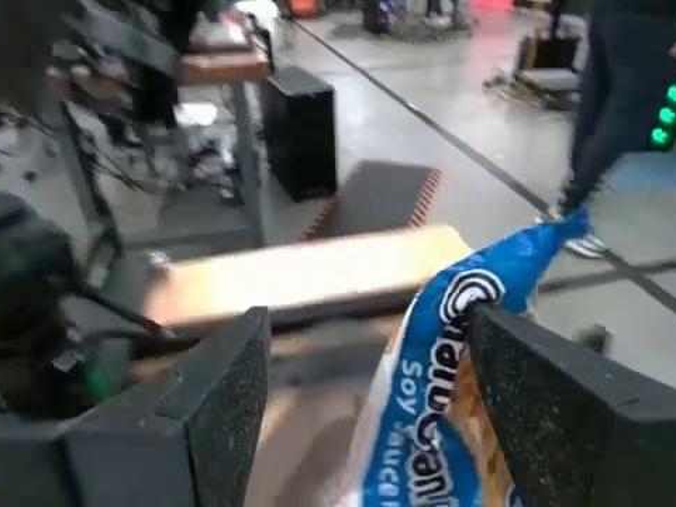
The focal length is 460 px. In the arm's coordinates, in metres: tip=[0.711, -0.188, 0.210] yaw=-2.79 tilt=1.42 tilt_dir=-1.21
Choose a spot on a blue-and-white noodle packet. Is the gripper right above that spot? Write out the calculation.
Blue-and-white noodle packet: at (410, 465)
Going straight down, the gripper lands at: (365, 437)
Gap right in the picture ~ 0.012 m
Gap up in the picture ~ -0.004 m
Picture right, in the arm's axes = (cos(yaw), sin(yaw)) = (cos(-2.79), sin(-2.79)) = (-0.939, -0.344)
Picture up, in the arm's axes = (-sin(yaw), cos(yaw)) = (0.344, -0.939)
Move = gap right * picture right + gap up * picture up = 0.012 * (-0.939, -0.344) + (-0.004) * (0.344, -0.939) = (-0.013, 0.000) m
New position = tip + move = (0.711, -0.188) + (-0.013, 0.000) = (0.698, -0.188) m
Distance to move = sqrt((-0.013)**2 + 0.000**2) = 0.013 m
Lined up (within 0.02 m)? 0.013 < 0.02, so yes
